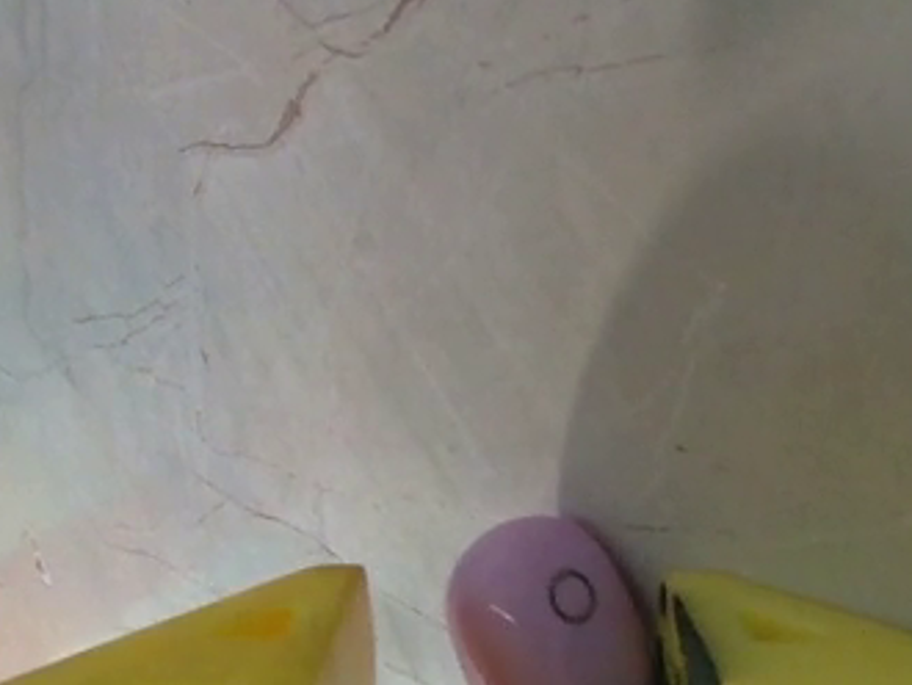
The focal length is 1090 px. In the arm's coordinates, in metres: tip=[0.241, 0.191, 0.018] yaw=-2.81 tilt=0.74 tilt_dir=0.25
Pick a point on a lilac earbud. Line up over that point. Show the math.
Lilac earbud: pixel (551, 636)
Where the gripper would land: (515, 623)
Gap right in the image ≈ 0.005 m
Gap up in the image ≈ 0.003 m
Image right, in the arm's axes = (cos(yaw), sin(yaw)) = (cos(-2.81), sin(-2.81)) = (-0.946, -0.326)
Image up, in the arm's axes = (-sin(yaw), cos(yaw)) = (0.326, -0.946)
Move = gap right × image right + gap up × image up = 0.005 × (-0.946, -0.326) + 0.003 × (0.326, -0.946) = (-0.004, -0.004) m
Goal = tip + move = (0.241, 0.191) + (-0.004, -0.004) = (0.237, 0.187) m
Length of the move = √((-0.004)² + (-0.004)²) = 0.006 m
Lined up before the move (within 0.02 m)? 0.006 < 0.02, so yes
